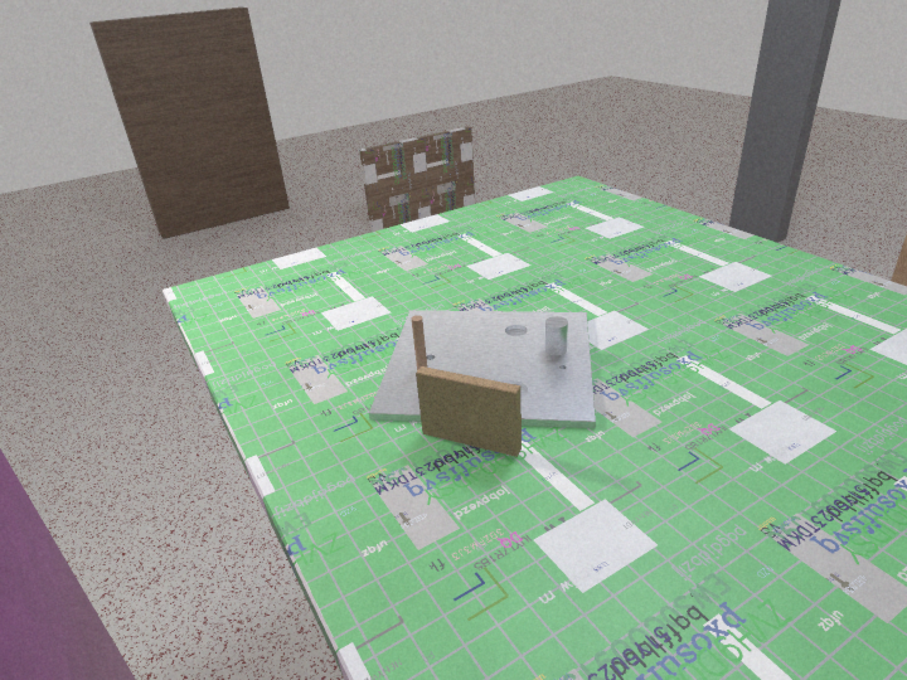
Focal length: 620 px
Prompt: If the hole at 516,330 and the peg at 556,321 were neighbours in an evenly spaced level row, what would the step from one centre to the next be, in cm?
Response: 6

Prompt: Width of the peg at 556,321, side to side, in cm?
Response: 2

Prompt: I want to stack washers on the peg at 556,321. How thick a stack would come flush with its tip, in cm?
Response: 3

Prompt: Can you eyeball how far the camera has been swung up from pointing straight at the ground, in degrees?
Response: 58

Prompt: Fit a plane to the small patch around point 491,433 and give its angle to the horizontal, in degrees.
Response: 90

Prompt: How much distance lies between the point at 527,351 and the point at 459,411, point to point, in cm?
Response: 15

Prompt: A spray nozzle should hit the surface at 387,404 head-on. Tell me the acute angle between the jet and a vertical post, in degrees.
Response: 0

